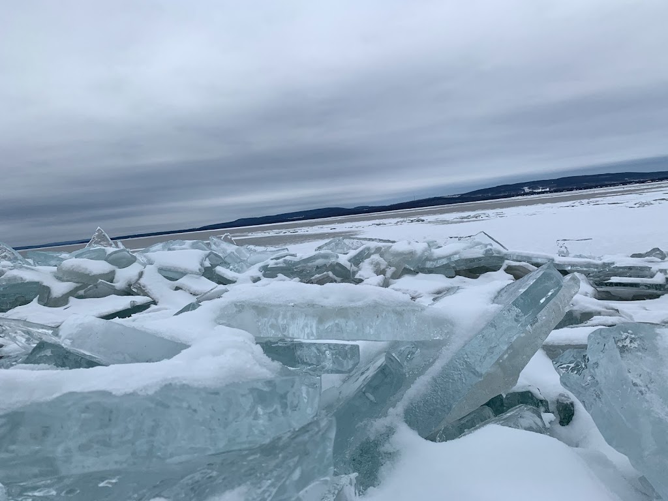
> How much distance separates the camera from the ice chunk at column 329, row 312? Report lengths in feet.
7.0 ft
> How much length does the ice chunk at column 329, row 312 have? Report lengths in feet.
2.8 ft
